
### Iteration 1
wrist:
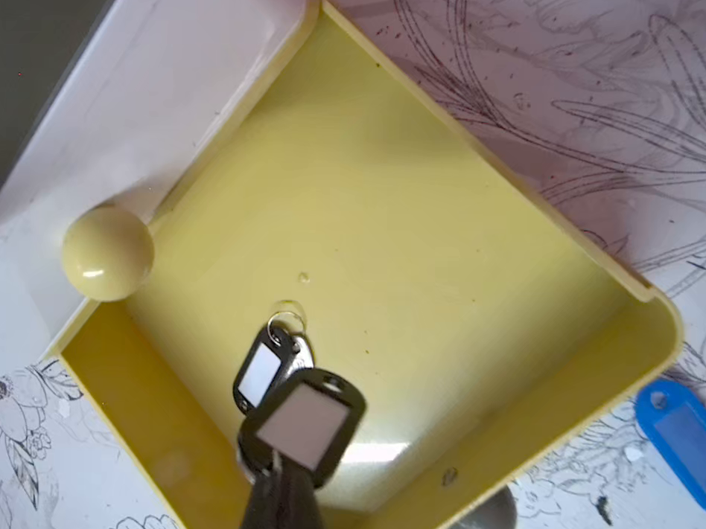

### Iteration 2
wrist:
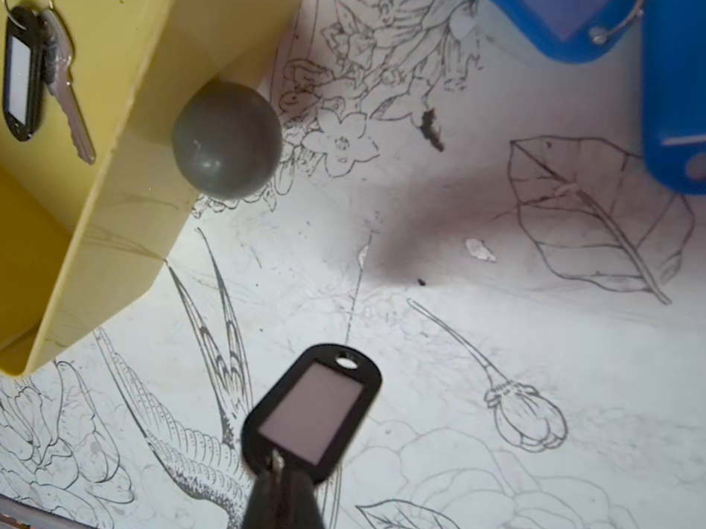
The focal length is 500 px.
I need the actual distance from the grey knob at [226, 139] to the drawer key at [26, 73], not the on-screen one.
roughly 113mm

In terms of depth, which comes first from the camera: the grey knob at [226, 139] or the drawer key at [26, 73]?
the grey knob

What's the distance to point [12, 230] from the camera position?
roughly 181mm

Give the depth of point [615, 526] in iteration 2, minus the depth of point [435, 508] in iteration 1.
-42mm

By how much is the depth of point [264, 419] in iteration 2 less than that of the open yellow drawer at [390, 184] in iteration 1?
117mm

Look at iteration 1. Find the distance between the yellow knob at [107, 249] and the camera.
roughly 147mm

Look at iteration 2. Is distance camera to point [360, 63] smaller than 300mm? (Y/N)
Y

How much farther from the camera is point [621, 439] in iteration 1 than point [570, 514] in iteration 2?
58mm

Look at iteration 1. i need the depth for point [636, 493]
roughly 226mm

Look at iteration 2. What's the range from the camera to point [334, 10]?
roughly 136mm

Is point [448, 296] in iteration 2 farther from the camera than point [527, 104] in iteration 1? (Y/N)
N

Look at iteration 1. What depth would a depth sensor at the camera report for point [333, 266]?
roughly 243mm

